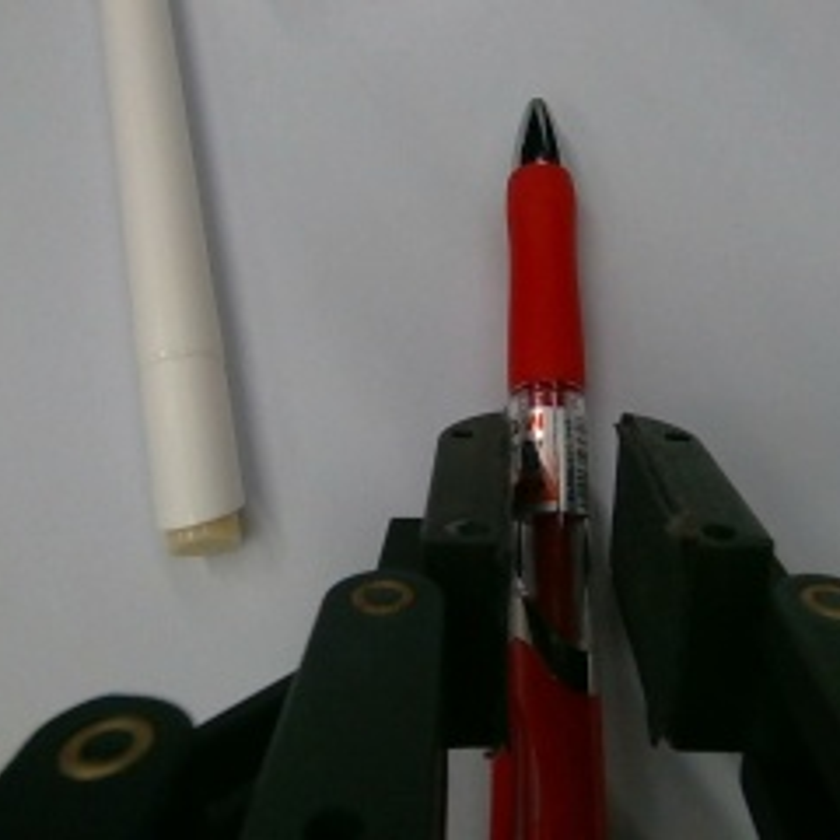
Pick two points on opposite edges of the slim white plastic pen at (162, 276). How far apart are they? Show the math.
Physical size ≈ 1.3 cm
Opposite edges: (129, 281), (209, 270)
Apparent size = √((209 - 129)² + (281 - 270)²) = 81 px
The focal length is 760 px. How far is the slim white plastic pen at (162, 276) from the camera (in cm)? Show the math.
Distance = focal length × physical size / apparent size = 760 × 1.3 / 81 = 12.2 cm
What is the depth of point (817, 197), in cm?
13.2
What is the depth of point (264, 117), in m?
0.144
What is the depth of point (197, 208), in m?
0.135
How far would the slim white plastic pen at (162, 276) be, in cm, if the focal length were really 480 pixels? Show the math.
Distance = focal length × physical size / apparent size = 480 × 1.3 / 81 = 7.7 cm
